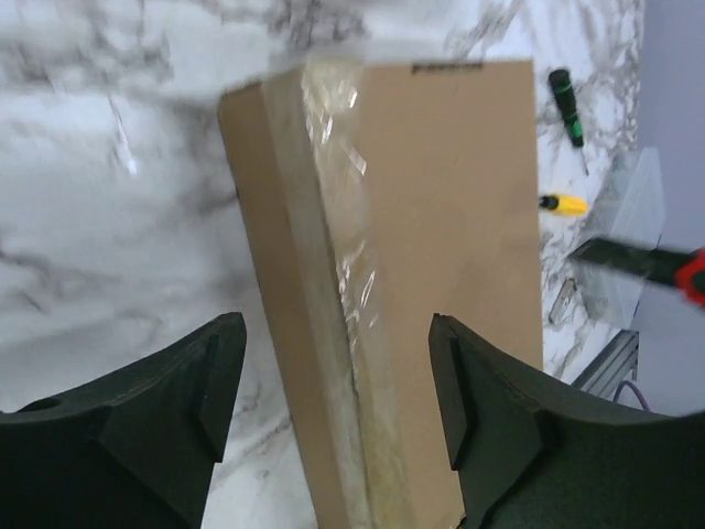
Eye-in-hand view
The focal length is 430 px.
If the left and right halves of the photo were swapped, would the red handle end up in the right half?
=> no
Does the red handle come before or after the image centre in a right-to-left scan?
=> before
